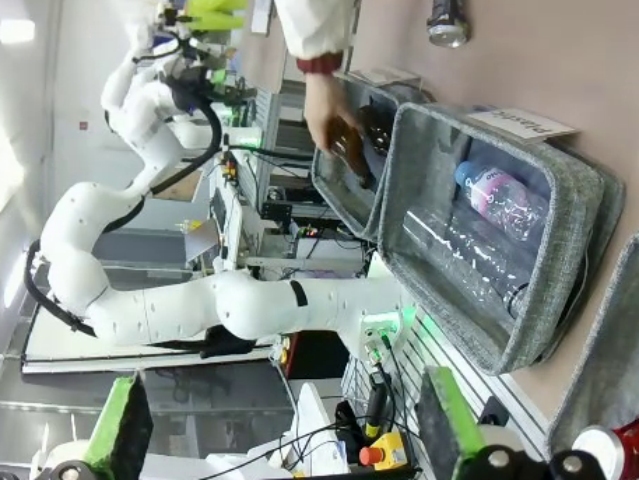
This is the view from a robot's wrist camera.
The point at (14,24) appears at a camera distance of 3.5 metres.
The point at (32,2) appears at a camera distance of 3.9 metres.
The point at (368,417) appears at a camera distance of 1.1 metres.
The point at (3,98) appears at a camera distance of 3.4 metres.
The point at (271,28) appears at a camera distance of 2.2 metres.
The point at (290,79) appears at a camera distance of 2.5 metres.
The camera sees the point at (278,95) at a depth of 2.2 metres.
